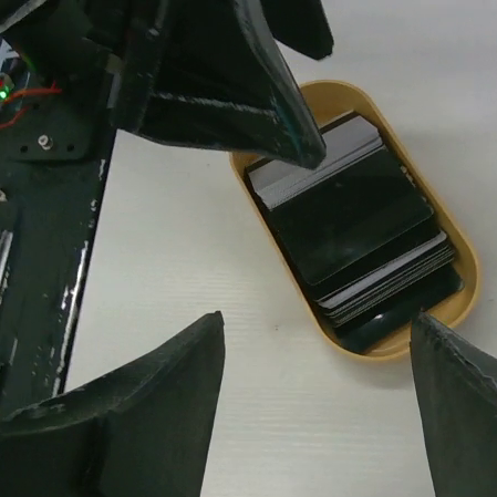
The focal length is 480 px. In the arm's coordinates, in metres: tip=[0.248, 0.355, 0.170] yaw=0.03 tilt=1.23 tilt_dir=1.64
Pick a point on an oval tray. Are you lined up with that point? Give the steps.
Oval tray: pixel (334, 99)
Going straight down, the gripper lands at: (343, 378)
Gap right in the picture ~ -0.001 m
Gap up in the picture ~ 0.186 m
Picture right, in the arm's axes = (cos(yaw), sin(yaw)) = (cos(0.03), sin(0.03)) = (1.000, 0.030)
Picture up, in the arm's axes = (-sin(yaw), cos(yaw)) = (-0.030, 1.000)
Move = gap right * picture right + gap up * picture up = -0.001 * (1.000, 0.030) + 0.186 * (-0.030, 1.000) = (-0.007, 0.186) m
Target = tip + move = (0.248, 0.355) + (-0.007, 0.186) = (0.241, 0.541) m
Length of the move = sqrt((-0.007)**2 + 0.186**2) = 0.186 m
Lined up (within 0.02 m)? 0.186 >= 0.02, so no
